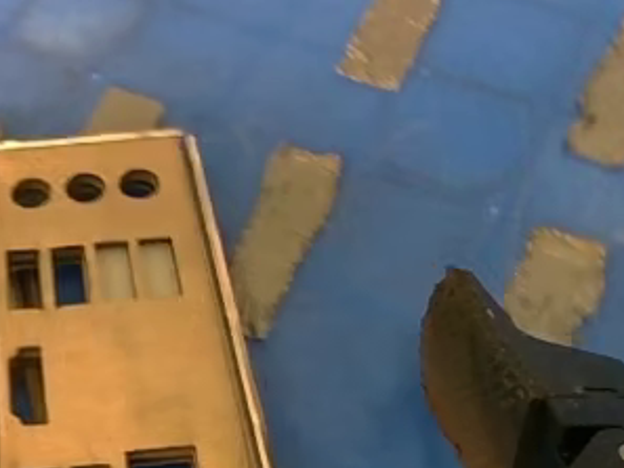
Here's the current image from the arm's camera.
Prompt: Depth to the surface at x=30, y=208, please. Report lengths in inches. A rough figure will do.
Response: 7

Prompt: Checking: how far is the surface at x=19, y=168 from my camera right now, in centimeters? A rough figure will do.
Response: 18

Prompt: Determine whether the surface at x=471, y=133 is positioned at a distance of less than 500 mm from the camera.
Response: Yes.

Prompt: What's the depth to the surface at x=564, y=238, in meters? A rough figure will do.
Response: 0.19

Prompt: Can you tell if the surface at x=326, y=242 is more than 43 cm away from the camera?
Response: No.

